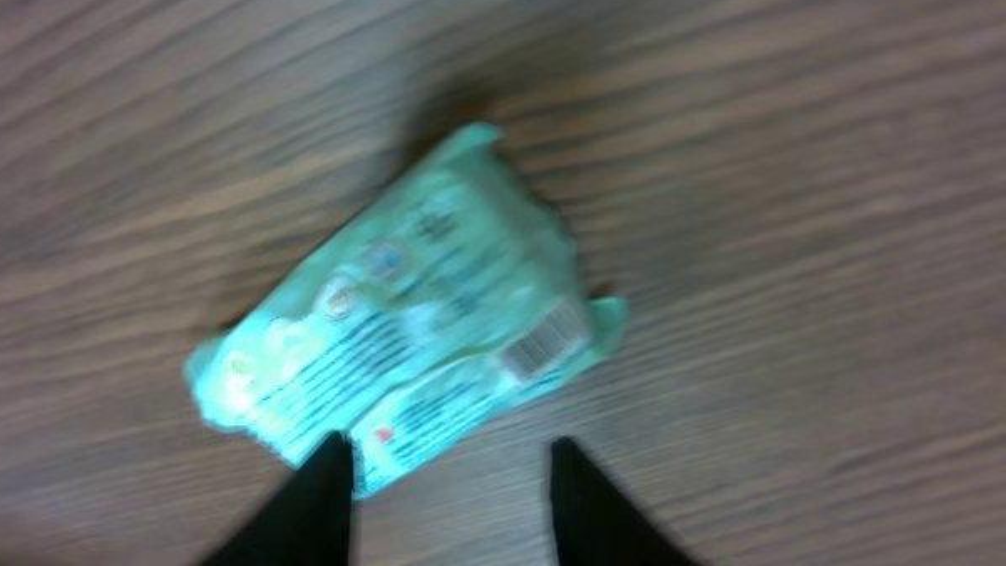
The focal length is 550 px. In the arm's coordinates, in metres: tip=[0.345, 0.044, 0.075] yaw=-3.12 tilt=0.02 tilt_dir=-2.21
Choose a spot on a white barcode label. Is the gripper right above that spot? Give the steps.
White barcode label: pixel (558, 337)
Spot straight below the gripper: (463, 321)
Offset right in the picture ~ 0.025 m
Offset up in the picture ~ -0.007 m
Picture right, in the arm's axes = (cos(yaw), sin(yaw)) = (cos(-3.12), sin(-3.12)) = (-1.000, -0.022)
Picture up, in the arm's axes = (-sin(yaw), cos(yaw)) = (0.022, -1.000)
Move = offset right * picture right + offset up * picture up = 0.025 * (-1.000, -0.022) + (-0.007) * (0.022, -1.000) = (-0.025, 0.006) m
New position = tip + move = (0.345, 0.044) + (-0.025, 0.006) = (0.320, 0.050) m
Distance to move = sqrt((-0.025)**2 + 0.006**2) = 0.026 m
Lined up (within 0.02 m)? 0.026 >= 0.02, so no
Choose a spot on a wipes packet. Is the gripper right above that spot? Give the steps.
Wipes packet: pixel (431, 322)
Spot straight below the gripper: (463, 321)
Offset right in the picture ~ -0.008 m
Offset up in the picture ~ 0.000 m
Picture right, in the arm's axes = (cos(yaw), sin(yaw)) = (cos(-3.12), sin(-3.12)) = (-1.000, -0.022)
Picture up, in the arm's axes = (-sin(yaw), cos(yaw)) = (0.022, -1.000)
Move = offset right * picture right + offset up * picture up = -0.008 * (-1.000, -0.022) + 0.000 * (0.022, -1.000) = (0.008, 0.000) m
New position = tip + move = (0.345, 0.044) + (0.008, 0.000) = (0.353, 0.044) m
Distance to move = sqrt(0.008**2 + 0.000**2) = 0.008 m
Lined up (within 0.02 m)? 0.008 < 0.02, so yes
